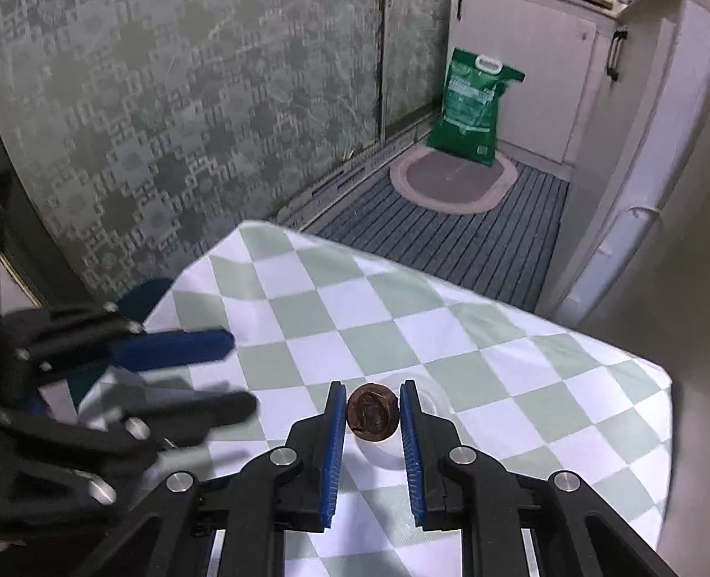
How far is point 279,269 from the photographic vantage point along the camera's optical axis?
216 mm

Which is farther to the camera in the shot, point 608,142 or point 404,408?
point 608,142

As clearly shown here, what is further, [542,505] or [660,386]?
[660,386]

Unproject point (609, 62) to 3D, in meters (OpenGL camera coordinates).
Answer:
(0.579, 0.539, -0.501)

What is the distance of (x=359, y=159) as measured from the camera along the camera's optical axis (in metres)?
0.967

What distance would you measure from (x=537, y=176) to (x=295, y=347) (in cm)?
130.9

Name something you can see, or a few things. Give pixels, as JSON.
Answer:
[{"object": "clear plastic dish", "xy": [429, 400]}]

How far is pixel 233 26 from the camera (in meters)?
0.435

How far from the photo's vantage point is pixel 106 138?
0.367 m

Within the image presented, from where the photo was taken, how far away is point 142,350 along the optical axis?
13.4cm

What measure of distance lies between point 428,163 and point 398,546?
1.222 metres

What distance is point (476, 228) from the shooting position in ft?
3.079

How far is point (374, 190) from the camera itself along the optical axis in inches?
41.72

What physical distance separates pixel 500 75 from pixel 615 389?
1247 millimetres

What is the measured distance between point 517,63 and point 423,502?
1.347 meters

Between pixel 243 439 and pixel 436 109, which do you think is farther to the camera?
pixel 436 109

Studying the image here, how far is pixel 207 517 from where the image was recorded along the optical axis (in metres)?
0.062

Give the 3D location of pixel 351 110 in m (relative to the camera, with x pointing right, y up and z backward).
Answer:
(-0.013, 0.478, -0.841)
